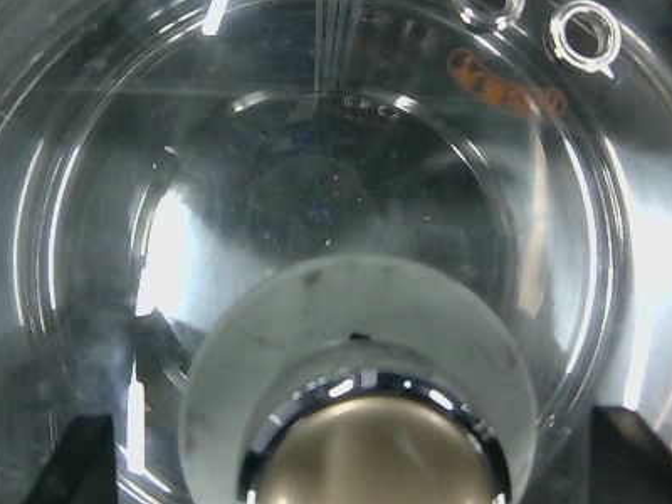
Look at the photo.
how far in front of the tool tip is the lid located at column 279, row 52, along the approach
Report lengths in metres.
0.108 metres
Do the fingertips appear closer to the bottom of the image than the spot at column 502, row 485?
no
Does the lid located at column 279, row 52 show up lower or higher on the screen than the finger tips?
higher
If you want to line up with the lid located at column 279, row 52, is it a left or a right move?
left
